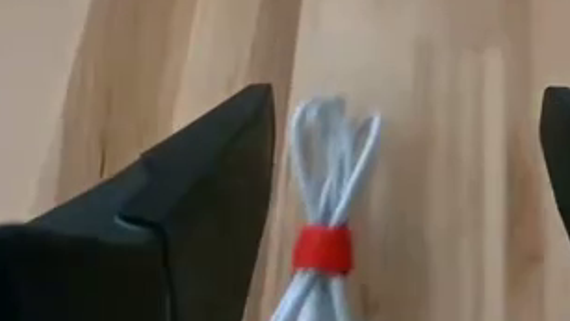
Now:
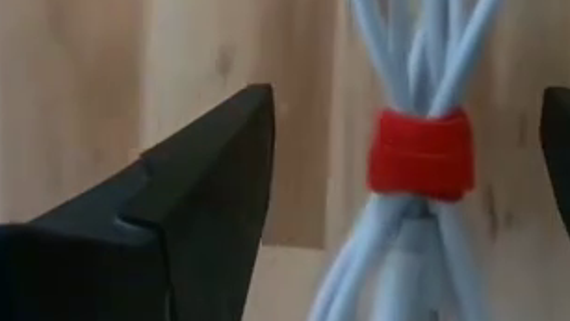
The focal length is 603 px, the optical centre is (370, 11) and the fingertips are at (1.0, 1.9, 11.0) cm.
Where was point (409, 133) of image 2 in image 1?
[317, 237]
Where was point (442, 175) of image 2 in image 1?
[335, 259]
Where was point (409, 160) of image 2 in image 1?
[316, 251]
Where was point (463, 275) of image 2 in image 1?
out of view
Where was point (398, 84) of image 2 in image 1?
[313, 209]
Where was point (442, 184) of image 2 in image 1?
[335, 264]
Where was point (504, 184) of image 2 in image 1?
[373, 285]
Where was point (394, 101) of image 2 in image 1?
[310, 219]
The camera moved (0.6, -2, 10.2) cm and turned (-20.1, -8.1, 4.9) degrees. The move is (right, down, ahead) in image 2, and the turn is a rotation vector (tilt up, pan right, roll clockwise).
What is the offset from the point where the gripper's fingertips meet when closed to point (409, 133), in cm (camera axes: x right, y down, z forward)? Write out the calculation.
Match in image 1: (317, 237)
Lens distortion: small
Without the rotation = (317, 237) rotated by (20.1, 8.1, -4.9) degrees = (413, 15)
Shift in y = 15 - 133 = -118 px
Pixels from centre = 15 - 11 = 4 px
Depth = (focal length · move down - pixels from centre · move ahead) / shift = (603 · (-2) - 4 · 10.2) / (-118) = (-1206 - 40.8) / (-118) = -1246.8 / (-118) = 10.6 cm
Right of the camera = (x - centre x) · depth / focal length = (409 - 370) · 10.6 / 603 = 0.7 cm
Down from the camera = (y - centre y) · depth / focal length = (133 - 11) · 10.6 / 603 = 2.1 cm
From the fingertips = (right, down, depth) - fingertips = (0.7, 2.1, 10.6) - (1.0, 1.9, 11.0) = (-0.3, 0.2, -0.4) cm
Between the fingers? yes
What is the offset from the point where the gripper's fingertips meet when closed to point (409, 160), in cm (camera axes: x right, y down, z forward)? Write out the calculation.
Match in image 1: (316, 251)
Lens distortion: small
Without the rotation = (316, 251) rotated by (20.1, 8.1, -4.9) degrees = (413, 28)
Shift in y = 28 - 160 = -132 px
Pixels from centre = 28 - 11 = 17 px
Depth = (focal length · move down - pixels from centre · move ahead) / shift = (603 · (-2) - 17 · 10.2) / (-132) = (-1206 - 173.4) / (-132) = -1379.4 / (-132) = 10.5 cm
Right of the camera = (x - centre x) · depth / focal length = (409 - 370) · 10.5 / 603 = 0.7 cm
Down from the camera = (y - centre y) · depth / focal length = (160 - 11) · 10.5 / 603 = 2.6 cm
From the fingertips = (right, down, depth) - fingertips = (0.7, 2.6, 10.5) - (1.0, 1.9, 11.0) = (-0.3, 0.7, -0.5) cm
Between the fingers? yes
